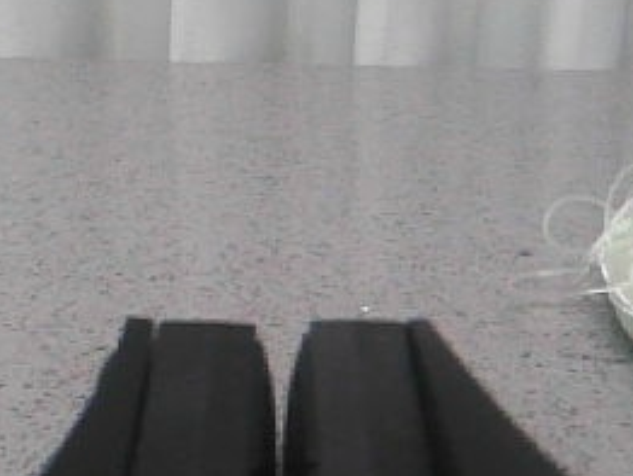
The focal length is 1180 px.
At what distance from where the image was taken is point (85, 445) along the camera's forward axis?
0.094 meters

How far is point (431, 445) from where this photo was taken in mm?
97

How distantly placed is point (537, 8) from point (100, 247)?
0.440m

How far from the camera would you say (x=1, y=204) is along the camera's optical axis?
523 mm

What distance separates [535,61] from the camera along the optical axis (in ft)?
2.676

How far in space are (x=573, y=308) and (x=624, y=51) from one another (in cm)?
43.2

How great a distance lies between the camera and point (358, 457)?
9.6 centimetres

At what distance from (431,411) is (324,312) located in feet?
1.065

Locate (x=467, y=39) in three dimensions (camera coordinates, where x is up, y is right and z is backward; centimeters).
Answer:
(14.1, 10.7, -83.5)

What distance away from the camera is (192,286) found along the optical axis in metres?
0.444

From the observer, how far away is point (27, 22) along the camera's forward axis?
79.3 cm

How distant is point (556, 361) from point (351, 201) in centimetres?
16.6

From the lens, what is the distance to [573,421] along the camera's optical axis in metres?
0.358

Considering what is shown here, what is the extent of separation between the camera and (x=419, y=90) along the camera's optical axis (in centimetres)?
73.9

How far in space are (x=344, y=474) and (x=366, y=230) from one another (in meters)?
0.409

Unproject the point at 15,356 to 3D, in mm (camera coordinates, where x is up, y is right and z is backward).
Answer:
(-38, -97, -386)

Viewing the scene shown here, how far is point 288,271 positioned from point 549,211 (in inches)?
5.39

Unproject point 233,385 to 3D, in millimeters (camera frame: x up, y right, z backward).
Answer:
(-13, -7, -104)
